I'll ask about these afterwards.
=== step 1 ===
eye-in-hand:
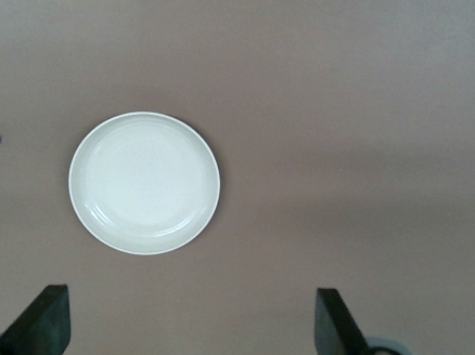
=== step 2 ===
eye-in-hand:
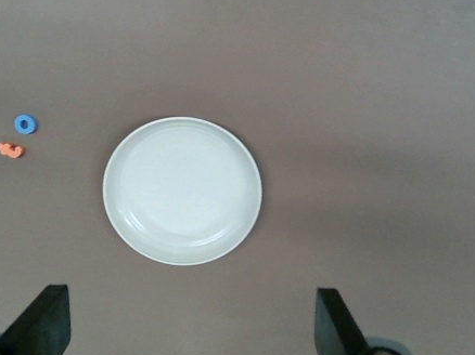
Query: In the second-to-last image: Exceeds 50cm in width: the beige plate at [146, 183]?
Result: No
